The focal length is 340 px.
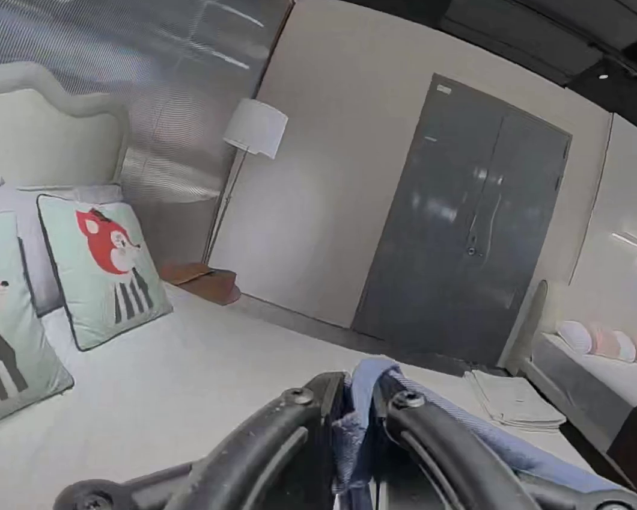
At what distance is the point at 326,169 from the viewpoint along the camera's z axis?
8.921 ft

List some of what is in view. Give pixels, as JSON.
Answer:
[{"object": "blue T-shirt", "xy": [363, 423]}]

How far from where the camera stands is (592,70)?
1904mm

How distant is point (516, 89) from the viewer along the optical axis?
244.1cm

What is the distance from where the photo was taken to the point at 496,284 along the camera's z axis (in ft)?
8.92

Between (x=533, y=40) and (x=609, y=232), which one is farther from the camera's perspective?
(x=609, y=232)

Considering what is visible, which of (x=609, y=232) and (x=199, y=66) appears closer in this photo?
(x=199, y=66)

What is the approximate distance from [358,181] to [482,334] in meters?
1.76

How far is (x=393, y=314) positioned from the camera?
2846mm

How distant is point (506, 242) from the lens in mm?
2657

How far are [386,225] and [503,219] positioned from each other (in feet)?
3.40

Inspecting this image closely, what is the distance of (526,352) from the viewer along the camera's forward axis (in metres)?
2.56

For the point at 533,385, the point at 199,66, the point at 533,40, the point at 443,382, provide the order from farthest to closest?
1. the point at 533,385
2. the point at 533,40
3. the point at 199,66
4. the point at 443,382

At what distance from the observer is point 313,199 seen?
9.062 ft

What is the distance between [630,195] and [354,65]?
9.908 ft

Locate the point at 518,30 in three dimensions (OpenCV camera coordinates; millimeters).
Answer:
(1516, -1757, 1958)

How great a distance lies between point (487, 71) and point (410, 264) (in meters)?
1.86

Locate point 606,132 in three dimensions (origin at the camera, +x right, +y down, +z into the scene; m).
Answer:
(2.777, -1.181, 2.371)
